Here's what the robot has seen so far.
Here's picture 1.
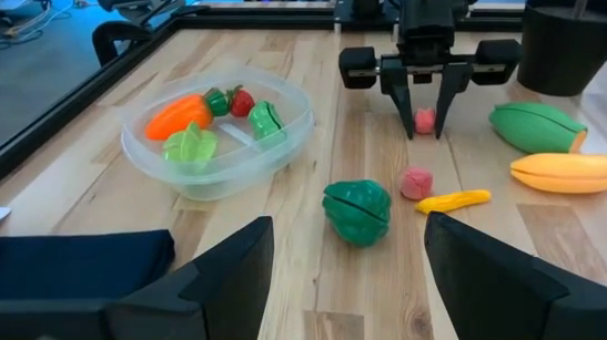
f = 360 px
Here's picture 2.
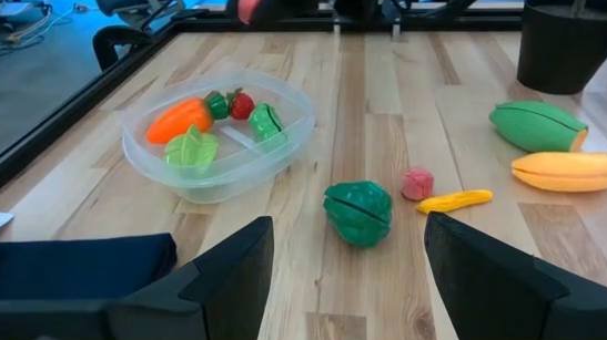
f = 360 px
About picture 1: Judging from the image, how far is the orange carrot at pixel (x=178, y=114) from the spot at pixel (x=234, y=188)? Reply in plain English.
115mm or so.
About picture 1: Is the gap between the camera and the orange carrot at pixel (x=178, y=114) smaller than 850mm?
Yes
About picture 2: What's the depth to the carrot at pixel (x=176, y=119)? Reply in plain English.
Somewhere near 377mm.
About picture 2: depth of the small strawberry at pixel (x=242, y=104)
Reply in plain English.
Roughly 411mm.
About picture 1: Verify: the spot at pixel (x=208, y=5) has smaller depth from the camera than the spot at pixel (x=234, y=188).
No
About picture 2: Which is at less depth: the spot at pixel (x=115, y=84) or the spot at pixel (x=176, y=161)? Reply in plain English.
The spot at pixel (x=176, y=161) is the nearer one.
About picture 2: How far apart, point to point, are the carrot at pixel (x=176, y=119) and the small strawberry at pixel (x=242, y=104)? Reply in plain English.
75mm or so.
